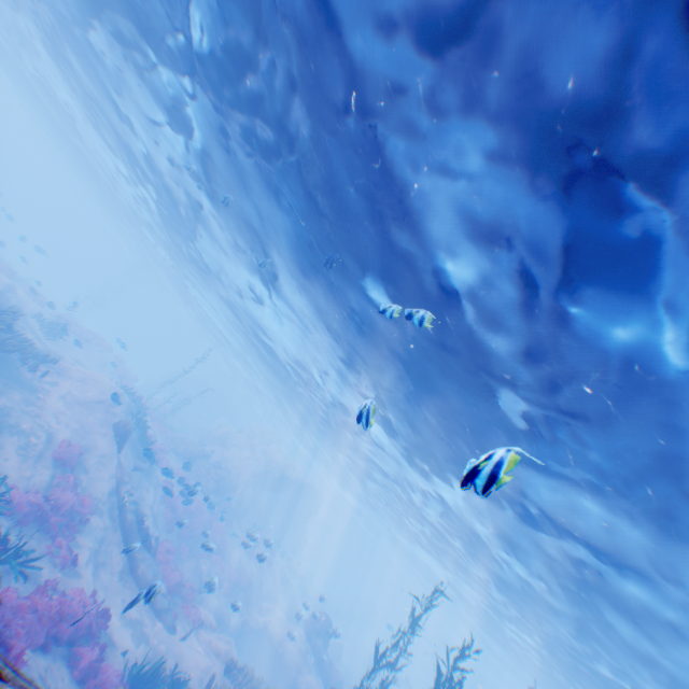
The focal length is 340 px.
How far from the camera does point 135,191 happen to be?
2894 cm

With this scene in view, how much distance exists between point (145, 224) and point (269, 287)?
23834 mm

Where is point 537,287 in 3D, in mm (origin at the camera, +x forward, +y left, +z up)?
(7137, -4003, 1171)

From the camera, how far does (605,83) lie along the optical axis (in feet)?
14.9

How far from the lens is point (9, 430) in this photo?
1311 cm

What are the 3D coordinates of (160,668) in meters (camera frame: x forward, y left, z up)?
(11.12, 5.92, -10.44)

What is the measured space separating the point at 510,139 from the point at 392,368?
9.68 metres

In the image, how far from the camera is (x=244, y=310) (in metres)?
26.8

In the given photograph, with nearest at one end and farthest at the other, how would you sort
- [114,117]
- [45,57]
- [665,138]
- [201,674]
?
1. [665,138]
2. [201,674]
3. [114,117]
4. [45,57]

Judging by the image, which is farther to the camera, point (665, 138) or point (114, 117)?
point (114, 117)

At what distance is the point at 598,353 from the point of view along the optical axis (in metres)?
7.06

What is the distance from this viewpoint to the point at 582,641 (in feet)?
58.1

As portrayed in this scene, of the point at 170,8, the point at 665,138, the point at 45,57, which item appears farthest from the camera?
the point at 45,57

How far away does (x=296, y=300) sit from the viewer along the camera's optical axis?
1752cm

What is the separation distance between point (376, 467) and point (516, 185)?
24.5m

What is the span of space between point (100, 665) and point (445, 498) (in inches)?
638

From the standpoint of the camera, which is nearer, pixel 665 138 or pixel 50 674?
pixel 665 138

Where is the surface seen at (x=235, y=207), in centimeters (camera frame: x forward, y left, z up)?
(1587, 503, 632)

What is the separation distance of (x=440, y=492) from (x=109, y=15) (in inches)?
1040

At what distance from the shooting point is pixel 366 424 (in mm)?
5910

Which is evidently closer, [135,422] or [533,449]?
[533,449]

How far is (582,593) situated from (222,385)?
4945 centimetres

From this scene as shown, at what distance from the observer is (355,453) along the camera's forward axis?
96.8 feet
